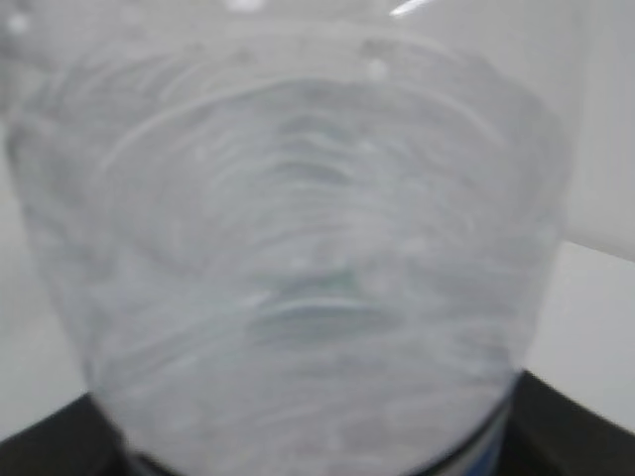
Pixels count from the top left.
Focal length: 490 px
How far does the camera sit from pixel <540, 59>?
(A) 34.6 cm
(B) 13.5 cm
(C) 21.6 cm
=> (A) 34.6 cm
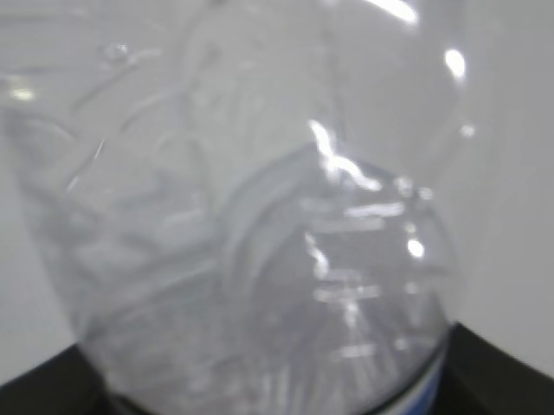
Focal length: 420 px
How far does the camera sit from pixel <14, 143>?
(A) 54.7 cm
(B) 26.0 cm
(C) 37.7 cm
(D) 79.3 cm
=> (B) 26.0 cm
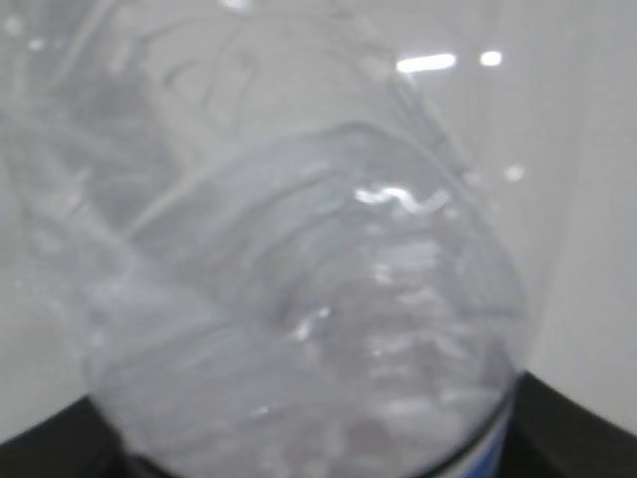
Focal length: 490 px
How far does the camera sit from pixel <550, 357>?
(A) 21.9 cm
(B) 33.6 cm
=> (B) 33.6 cm
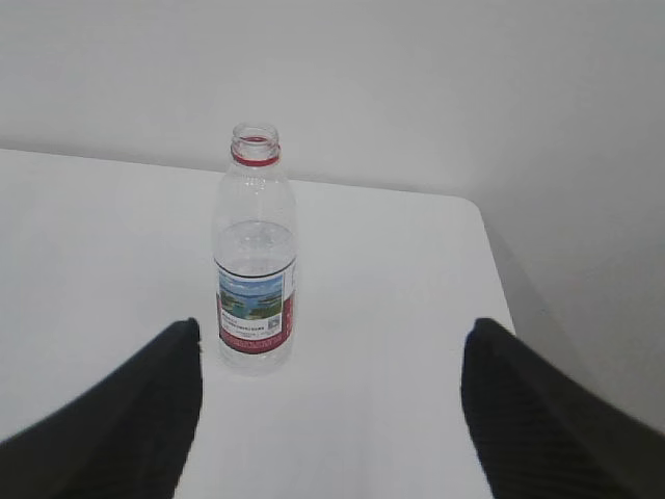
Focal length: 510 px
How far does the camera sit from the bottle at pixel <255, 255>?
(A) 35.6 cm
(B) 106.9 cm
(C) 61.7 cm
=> (A) 35.6 cm
